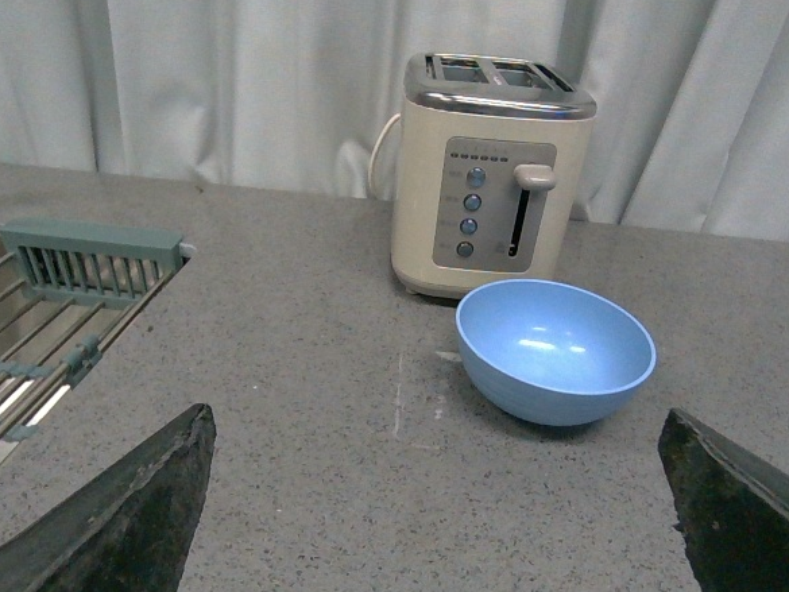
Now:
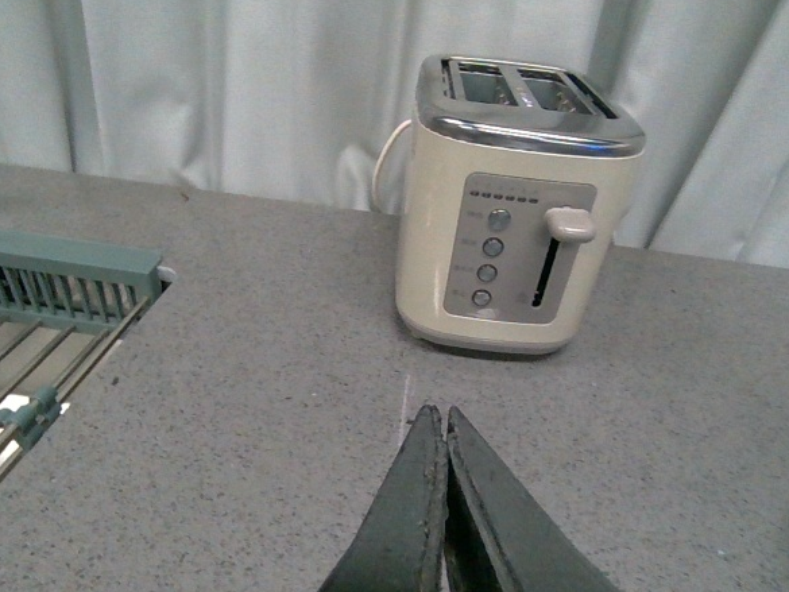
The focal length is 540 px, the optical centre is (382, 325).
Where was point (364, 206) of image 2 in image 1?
[362, 195]
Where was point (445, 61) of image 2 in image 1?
[429, 57]
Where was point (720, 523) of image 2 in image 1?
hidden
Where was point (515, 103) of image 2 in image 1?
[488, 82]
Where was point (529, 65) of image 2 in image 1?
[502, 58]
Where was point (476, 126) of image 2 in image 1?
[454, 97]
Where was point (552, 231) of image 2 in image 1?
[520, 182]
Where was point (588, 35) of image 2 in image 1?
[554, 32]
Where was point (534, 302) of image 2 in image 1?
[511, 252]
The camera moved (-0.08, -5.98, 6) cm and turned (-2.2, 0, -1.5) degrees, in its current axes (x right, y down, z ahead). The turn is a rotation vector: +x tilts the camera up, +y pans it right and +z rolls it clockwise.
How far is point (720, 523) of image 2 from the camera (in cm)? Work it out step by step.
Same point in image 1: hidden, so can't triangulate
Estimated depth ≈ 32.5 cm
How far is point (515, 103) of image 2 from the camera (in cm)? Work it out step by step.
Same point in image 1: (488, 82)
Lens distortion: small
Without the rotation = (488, 82) rotated by (2.2, 0, 1.5) degrees = (497, 60)
Parallax in y = 60 − 103 = -43 px
Pixels from centre = 60 − 325 = -265 px
Depth = (focal length × move down − pixels from centre × move ahead) ÷ parallax = (540 × (-5.98) − (-265) × 6) ÷ (-43) = (-3229.2 − (-1590)) ÷ (-43) = -1639.2 ÷ (-43) = 38.1 cm
